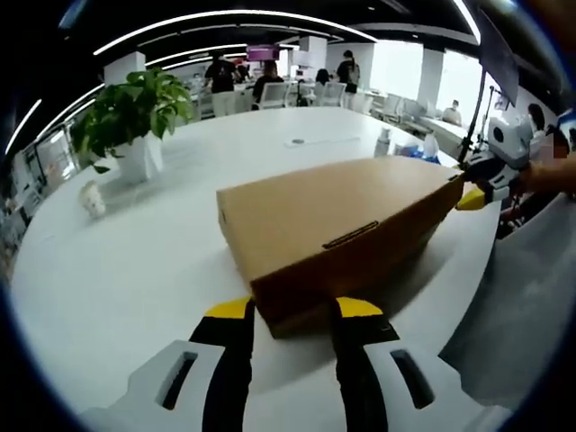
1. I'm trying to figure out if the lidded shoe box at <333, 220> or the surface at <429, 153> is closer to the camera. Which?
That would be the lidded shoe box at <333, 220>.
2. I'm trying to figure out if the surface at <142, 247> or the surface at <381, 256> is closer to the camera. Which?
That would be the surface at <381, 256>.
3. I'm trying to figure out if the surface at <281, 283> or the surface at <400, 81> is closer to the camera. Which?
That would be the surface at <281, 283>.
